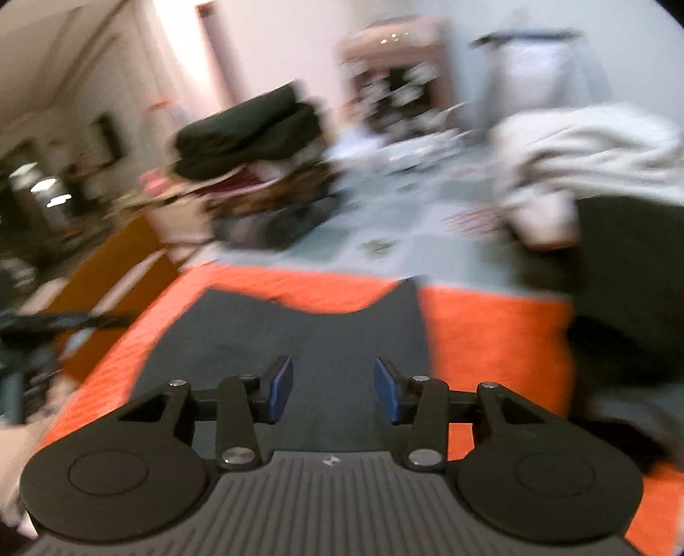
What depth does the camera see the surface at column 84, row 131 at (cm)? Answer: 278.8 centimetres
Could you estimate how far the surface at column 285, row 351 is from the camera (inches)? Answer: 10.4 inches
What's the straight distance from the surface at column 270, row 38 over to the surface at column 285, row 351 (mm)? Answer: 1160 millimetres
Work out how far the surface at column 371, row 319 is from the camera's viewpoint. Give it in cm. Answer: 25.3 centimetres
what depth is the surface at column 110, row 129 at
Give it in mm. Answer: 2686 millimetres
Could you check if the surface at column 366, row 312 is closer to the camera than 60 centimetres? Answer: yes
